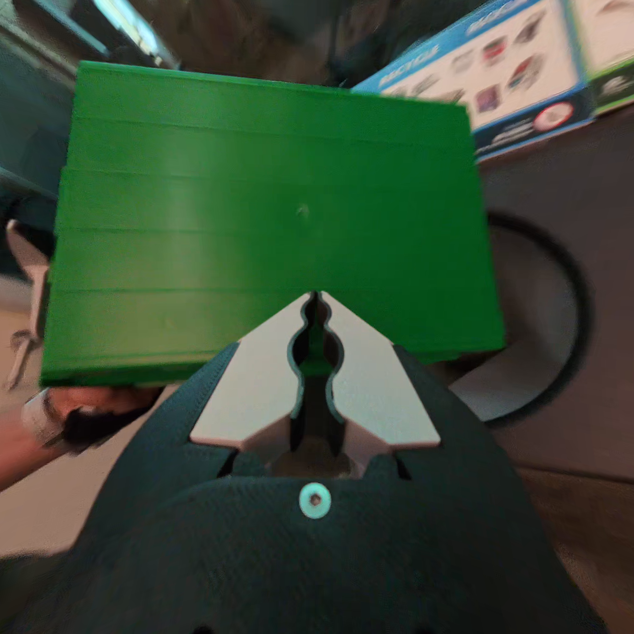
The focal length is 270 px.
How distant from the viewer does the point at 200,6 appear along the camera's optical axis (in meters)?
2.076

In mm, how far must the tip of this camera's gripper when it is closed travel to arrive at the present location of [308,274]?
11

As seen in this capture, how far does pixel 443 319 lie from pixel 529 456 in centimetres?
13.2

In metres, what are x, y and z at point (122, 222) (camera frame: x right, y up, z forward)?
(-0.100, 0.048, 0.136)

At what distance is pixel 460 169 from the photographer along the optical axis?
0.179 metres

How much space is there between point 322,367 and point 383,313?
0.048 m

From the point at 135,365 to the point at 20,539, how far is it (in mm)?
934

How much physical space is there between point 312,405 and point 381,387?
9.52 inches

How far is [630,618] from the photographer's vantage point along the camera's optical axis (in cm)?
16.6

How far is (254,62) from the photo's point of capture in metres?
2.381

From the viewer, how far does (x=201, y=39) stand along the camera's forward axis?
2273 millimetres

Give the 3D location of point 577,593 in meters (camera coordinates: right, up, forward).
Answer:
(0.042, -0.045, 0.043)

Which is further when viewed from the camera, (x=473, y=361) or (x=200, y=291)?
(x=473, y=361)

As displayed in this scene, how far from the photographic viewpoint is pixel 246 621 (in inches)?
1.47

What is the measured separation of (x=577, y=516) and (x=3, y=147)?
351.0 cm

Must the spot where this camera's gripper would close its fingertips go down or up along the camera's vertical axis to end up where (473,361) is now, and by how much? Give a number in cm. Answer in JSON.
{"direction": "down", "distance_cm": 5.4}

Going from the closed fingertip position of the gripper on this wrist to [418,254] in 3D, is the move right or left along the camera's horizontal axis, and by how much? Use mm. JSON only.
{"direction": "right", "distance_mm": 62}

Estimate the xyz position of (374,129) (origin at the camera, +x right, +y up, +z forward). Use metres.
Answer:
(0.037, 0.122, 0.173)

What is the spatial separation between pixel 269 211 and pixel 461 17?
1.426 ft

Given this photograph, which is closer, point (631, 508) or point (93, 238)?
point (93, 238)

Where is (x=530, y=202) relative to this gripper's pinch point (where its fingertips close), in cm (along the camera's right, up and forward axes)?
(19.1, 8.9, 8.6)

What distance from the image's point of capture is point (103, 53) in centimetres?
250.9

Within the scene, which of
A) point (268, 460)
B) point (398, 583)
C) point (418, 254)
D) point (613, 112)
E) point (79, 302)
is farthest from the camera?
point (613, 112)

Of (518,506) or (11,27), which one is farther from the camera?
(11,27)

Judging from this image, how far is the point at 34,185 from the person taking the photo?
220.7 cm

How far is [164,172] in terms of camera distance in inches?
5.72

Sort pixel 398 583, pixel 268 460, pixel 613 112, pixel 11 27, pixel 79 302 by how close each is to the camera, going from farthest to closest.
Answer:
pixel 11 27 > pixel 613 112 > pixel 79 302 > pixel 268 460 > pixel 398 583
